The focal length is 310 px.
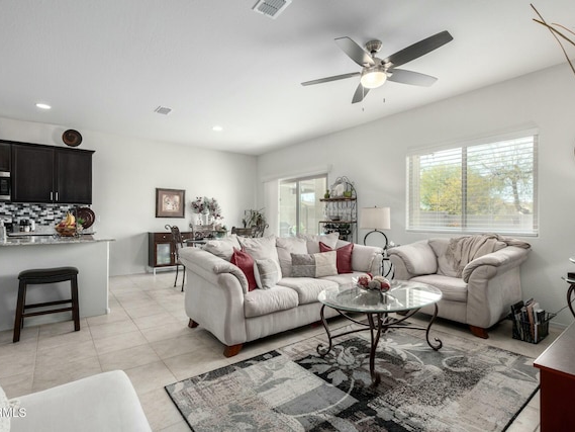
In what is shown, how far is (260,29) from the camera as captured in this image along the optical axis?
266 centimetres

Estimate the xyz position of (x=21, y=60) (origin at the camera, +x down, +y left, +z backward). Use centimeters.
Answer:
(-159, 271, -310)

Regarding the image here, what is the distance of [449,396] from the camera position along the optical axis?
6.74 feet

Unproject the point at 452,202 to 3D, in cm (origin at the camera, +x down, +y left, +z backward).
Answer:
(-18, -222, -429)

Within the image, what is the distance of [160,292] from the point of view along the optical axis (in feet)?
15.5

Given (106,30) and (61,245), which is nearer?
(106,30)

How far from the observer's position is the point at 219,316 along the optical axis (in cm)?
266

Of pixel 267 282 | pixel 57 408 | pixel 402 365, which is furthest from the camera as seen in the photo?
pixel 267 282

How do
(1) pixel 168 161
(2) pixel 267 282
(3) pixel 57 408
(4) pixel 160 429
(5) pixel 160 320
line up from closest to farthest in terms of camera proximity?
(3) pixel 57 408 → (4) pixel 160 429 → (2) pixel 267 282 → (5) pixel 160 320 → (1) pixel 168 161

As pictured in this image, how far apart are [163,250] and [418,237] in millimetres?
4690

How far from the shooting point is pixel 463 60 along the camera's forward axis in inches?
126

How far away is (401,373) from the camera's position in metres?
2.32

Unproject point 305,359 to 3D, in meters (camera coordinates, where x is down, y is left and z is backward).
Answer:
(1.15, -0.14, -2.52)

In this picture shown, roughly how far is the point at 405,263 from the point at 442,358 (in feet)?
4.01

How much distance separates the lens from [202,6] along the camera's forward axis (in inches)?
93.1

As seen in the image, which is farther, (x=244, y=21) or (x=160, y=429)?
(x=244, y=21)

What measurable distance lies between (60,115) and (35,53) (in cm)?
220

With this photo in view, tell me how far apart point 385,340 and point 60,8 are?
388cm

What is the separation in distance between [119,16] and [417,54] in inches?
94.3

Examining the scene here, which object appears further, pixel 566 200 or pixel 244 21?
pixel 566 200

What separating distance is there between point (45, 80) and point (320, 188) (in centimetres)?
460

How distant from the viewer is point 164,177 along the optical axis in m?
6.56

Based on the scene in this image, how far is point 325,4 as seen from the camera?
7.81ft
